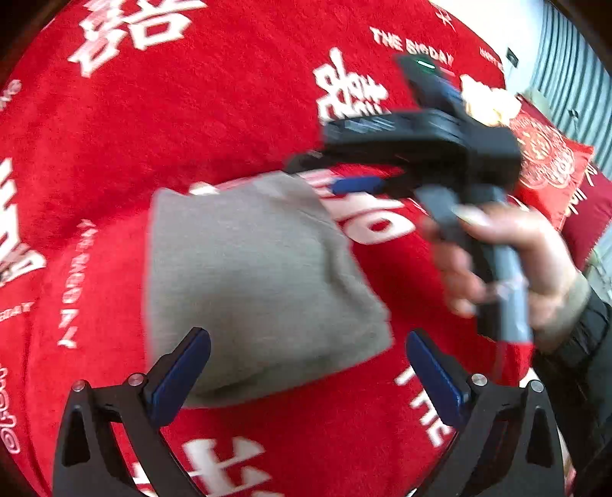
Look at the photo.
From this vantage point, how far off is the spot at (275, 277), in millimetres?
Close to 200 millimetres.
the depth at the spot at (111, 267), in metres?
0.25 metres or so.
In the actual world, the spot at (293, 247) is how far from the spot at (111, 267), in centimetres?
They're about 26 centimetres apart.
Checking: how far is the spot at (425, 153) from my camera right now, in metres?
0.12 metres or so.
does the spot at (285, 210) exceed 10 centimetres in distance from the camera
yes
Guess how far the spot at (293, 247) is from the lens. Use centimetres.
Roughly 22 centimetres from the viewpoint.
